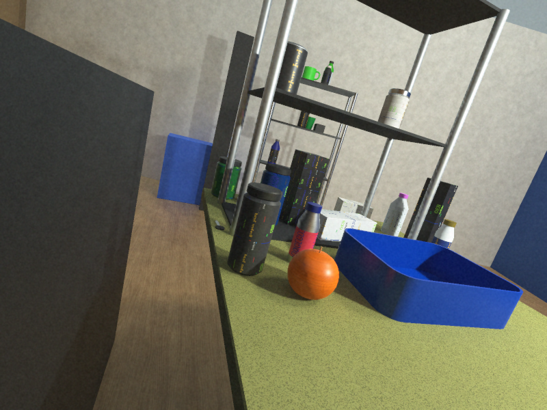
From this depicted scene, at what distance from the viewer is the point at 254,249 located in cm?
47.2

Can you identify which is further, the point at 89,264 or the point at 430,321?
the point at 430,321

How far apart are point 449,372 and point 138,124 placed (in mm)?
744

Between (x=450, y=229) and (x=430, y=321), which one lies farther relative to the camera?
(x=450, y=229)

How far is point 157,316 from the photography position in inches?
49.32

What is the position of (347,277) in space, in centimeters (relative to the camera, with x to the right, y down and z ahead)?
(14.6, 14.5, 58.6)

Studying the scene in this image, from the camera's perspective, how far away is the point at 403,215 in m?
1.020

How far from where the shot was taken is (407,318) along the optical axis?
47.8 centimetres

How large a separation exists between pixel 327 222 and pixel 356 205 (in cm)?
32.4

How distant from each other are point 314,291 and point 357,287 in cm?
14.9

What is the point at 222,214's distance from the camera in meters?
0.766

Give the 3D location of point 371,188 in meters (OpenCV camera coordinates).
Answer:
(0.328, -0.056, 0.986)

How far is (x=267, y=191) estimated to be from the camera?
45.2 cm

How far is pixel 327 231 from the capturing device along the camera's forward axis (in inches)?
29.61

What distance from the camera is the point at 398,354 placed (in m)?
0.393

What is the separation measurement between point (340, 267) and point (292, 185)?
0.279m

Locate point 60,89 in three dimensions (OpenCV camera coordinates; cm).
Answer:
(-17.6, -9.5, 24.3)

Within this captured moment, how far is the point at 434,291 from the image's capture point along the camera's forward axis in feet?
1.558

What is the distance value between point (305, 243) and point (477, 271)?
396 mm

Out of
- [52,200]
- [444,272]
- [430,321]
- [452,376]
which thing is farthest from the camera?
[444,272]

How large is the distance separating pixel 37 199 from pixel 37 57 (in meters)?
0.109

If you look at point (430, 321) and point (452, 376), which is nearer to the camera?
point (452, 376)

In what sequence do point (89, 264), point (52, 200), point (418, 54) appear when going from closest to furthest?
point (52, 200) < point (89, 264) < point (418, 54)
